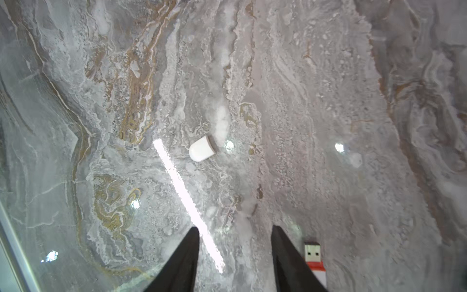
<question>whats the distance gripper tips -> the usb drive located at (313, 255)
(A) 14.5 cm
(B) 7.8 cm
(C) 4.2 cm
(D) 2.3 cm</question>
<answer>B</answer>
